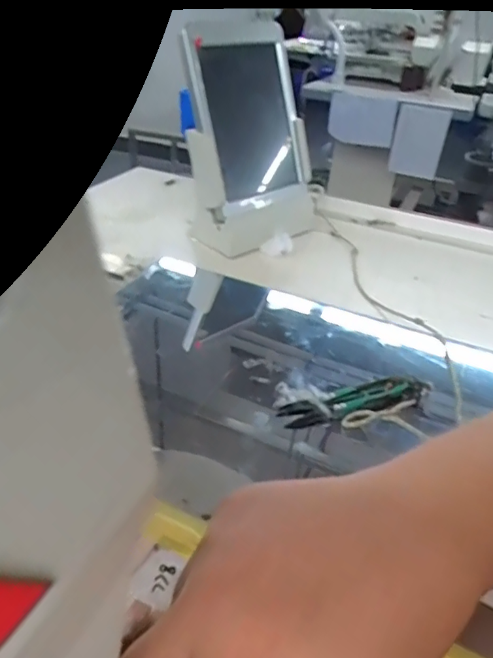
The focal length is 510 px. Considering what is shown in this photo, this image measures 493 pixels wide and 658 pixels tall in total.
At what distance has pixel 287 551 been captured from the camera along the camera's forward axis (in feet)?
0.583

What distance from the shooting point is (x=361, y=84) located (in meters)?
2.441

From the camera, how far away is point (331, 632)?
16.0 centimetres

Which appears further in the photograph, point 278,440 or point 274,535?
point 278,440

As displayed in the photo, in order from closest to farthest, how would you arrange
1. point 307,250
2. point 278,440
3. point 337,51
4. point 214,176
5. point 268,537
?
1. point 268,537
2. point 278,440
3. point 214,176
4. point 307,250
5. point 337,51

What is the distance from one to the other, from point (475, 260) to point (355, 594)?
598 mm

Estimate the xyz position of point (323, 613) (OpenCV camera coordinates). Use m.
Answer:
(0.025, 0.091, 0.162)

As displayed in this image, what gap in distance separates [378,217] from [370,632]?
64.4cm

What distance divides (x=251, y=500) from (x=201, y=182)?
464 millimetres

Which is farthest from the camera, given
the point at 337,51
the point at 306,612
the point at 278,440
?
the point at 337,51

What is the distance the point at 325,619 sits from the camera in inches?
6.36

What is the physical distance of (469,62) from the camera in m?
2.370

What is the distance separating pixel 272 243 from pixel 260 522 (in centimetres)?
46.7

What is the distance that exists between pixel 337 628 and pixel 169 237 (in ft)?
1.804

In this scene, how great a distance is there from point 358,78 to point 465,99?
52.7cm

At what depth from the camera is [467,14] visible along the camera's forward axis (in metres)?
2.227

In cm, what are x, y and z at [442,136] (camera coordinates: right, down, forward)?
(90.7, -88.9, 233.4)

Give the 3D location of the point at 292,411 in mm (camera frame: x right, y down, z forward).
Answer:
(36, 64, 391)

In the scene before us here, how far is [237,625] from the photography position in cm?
16.3

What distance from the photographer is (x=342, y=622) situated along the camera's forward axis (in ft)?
0.530

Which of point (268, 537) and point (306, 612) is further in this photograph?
point (268, 537)

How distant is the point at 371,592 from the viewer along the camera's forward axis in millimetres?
168

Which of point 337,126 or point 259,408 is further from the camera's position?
point 337,126
